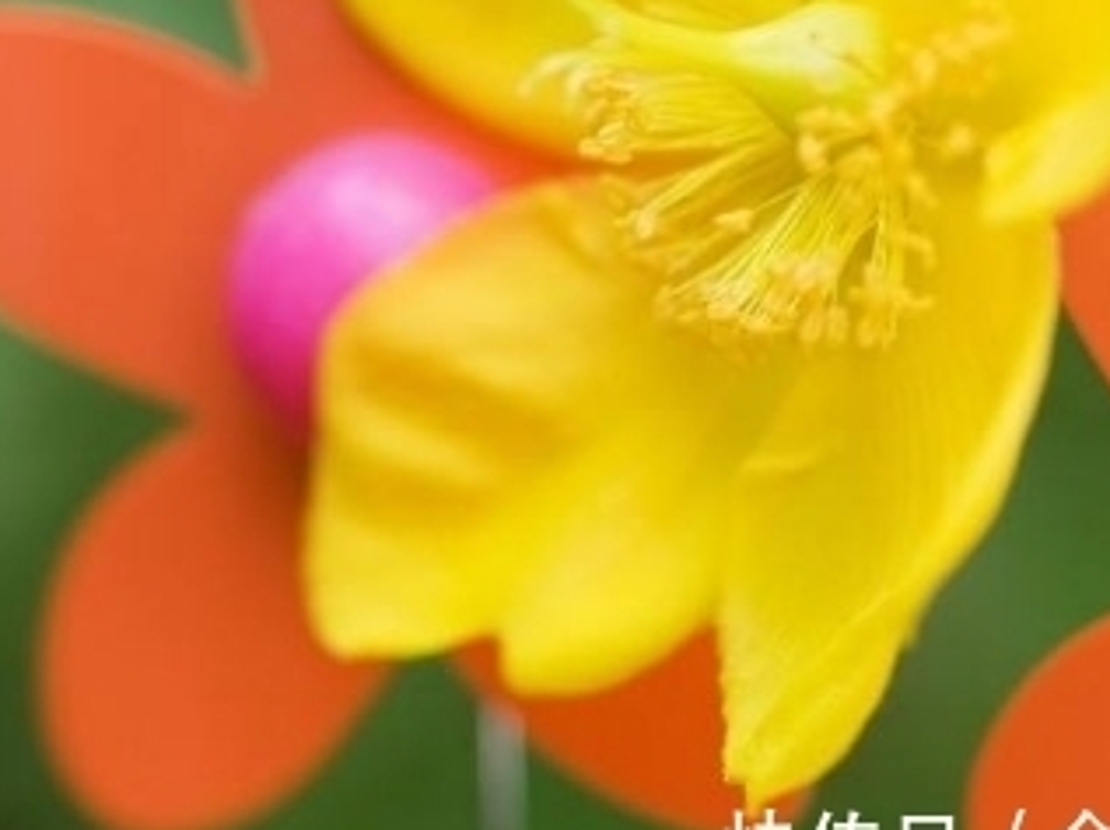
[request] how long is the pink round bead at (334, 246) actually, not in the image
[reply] 1.3 centimeters
